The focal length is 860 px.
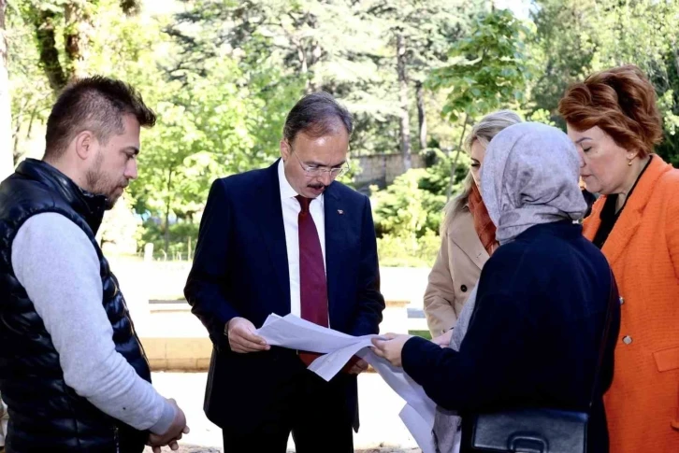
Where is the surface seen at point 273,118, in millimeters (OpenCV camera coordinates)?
(-1826, -3004, 23703)

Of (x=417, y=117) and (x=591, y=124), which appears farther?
(x=417, y=117)

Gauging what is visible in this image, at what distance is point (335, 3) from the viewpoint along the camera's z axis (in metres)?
31.5

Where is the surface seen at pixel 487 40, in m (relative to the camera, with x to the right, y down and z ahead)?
(1.74, -2.19, 10.06)

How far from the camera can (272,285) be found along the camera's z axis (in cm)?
354

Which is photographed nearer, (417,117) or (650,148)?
(650,148)

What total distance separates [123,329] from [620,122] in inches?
76.7

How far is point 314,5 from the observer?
99.9 ft

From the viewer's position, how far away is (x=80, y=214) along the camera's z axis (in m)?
2.59

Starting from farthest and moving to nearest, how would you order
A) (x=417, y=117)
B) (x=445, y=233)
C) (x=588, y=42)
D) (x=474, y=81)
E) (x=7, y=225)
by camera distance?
(x=417, y=117)
(x=588, y=42)
(x=474, y=81)
(x=445, y=233)
(x=7, y=225)

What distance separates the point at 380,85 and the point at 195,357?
2827cm

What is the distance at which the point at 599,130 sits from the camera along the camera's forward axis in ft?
10.7

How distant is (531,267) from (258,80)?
23.3 meters

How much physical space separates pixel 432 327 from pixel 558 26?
136ft

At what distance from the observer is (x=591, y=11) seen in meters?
40.2

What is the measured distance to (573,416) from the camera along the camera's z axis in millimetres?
2426

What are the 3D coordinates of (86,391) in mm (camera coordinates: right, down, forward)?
(-724, 474, 2449)

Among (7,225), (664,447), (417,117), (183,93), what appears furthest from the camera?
(417,117)

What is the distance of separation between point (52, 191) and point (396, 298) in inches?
311

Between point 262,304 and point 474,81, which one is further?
point 474,81

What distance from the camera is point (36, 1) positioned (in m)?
15.5

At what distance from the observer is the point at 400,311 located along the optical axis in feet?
31.3

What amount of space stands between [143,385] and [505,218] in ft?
3.95
